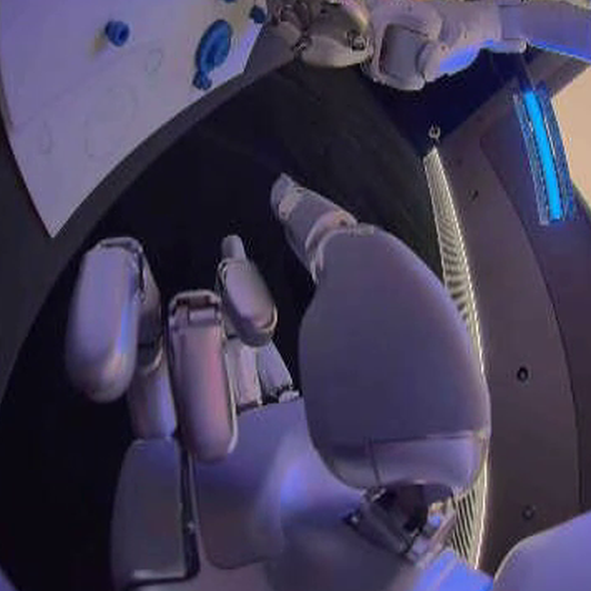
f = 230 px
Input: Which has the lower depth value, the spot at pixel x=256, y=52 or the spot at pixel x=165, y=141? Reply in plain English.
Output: Of the spot at pixel x=256, y=52 and the spot at pixel x=165, y=141, the lower depth value goes to the spot at pixel x=165, y=141.
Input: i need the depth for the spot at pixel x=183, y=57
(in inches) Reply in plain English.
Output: The distance between the lens and the spot at pixel x=183, y=57 is 6.8 inches.
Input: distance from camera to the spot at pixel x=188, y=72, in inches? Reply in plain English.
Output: The spot at pixel x=188, y=72 has a depth from the camera of 7.9 inches.
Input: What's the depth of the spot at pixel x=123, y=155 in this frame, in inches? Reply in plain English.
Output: The camera sees the spot at pixel x=123, y=155 at a depth of 7.3 inches.
